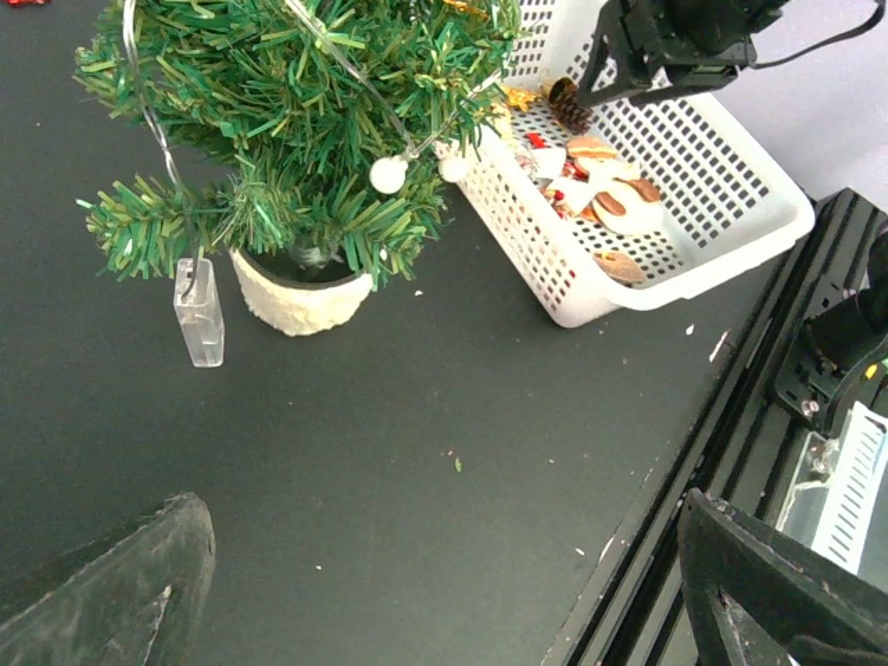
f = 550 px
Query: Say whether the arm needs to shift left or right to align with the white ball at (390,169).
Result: Left.
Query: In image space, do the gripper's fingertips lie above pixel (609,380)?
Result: No.
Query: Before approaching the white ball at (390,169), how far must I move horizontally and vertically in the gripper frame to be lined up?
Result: Left 2.7cm, up 3.5cm.
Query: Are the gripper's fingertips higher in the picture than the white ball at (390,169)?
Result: No.
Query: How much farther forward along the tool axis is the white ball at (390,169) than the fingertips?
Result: 17.0cm.
